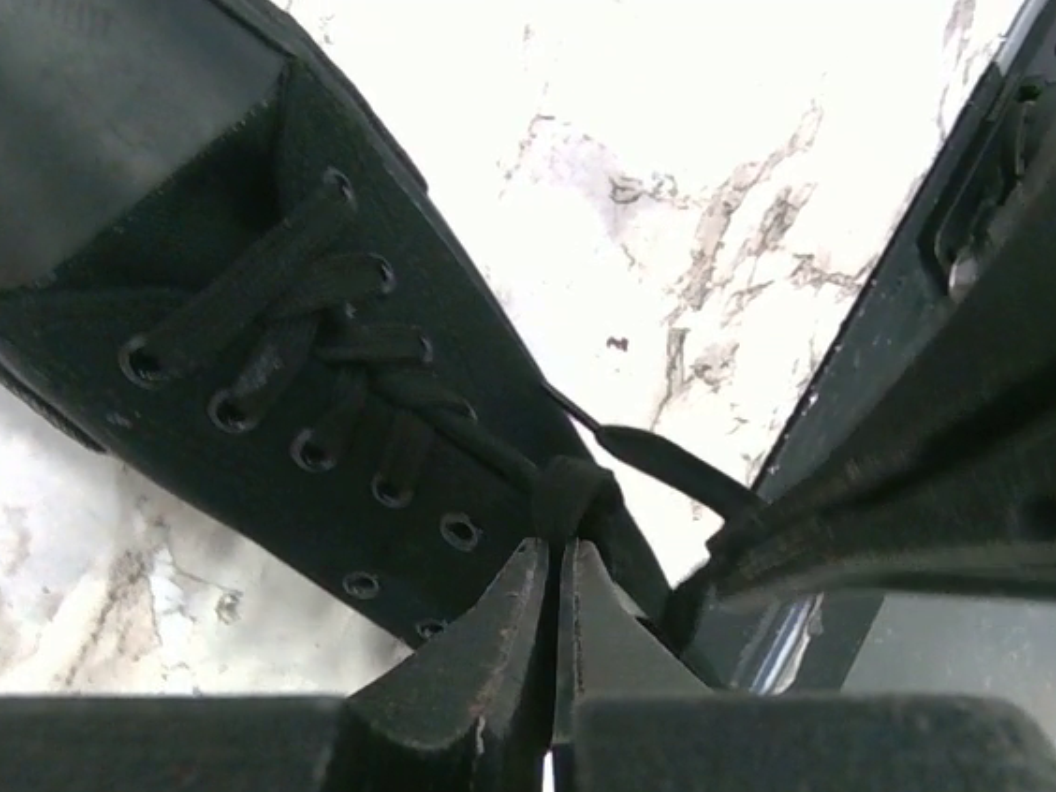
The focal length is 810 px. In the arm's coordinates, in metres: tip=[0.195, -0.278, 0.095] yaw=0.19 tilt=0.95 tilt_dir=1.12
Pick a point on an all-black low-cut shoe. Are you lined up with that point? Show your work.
All-black low-cut shoe: pixel (130, 182)
Where the gripper would land if lowered straight down: (487, 532)
Error right in the image ≈ -0.059 m
Error up in the image ≈ 0.064 m
Image right, in the arm's axes = (cos(yaw), sin(yaw)) = (cos(0.19), sin(0.19)) = (0.982, 0.189)
Image up, in the arm's axes = (-sin(yaw), cos(yaw)) = (-0.189, 0.982)
Move = error right × image right + error up × image up = -0.059 × (0.982, 0.189) + 0.064 × (-0.189, 0.982) = (-0.070, 0.052) m
Target = tip + move = (0.195, -0.278) + (-0.070, 0.052) = (0.125, -0.226) m
Distance to move = √((-0.070)² + 0.052²) = 0.087 m
Lined up (within 0.02 m)? 0.087 ≥ 0.02, so no
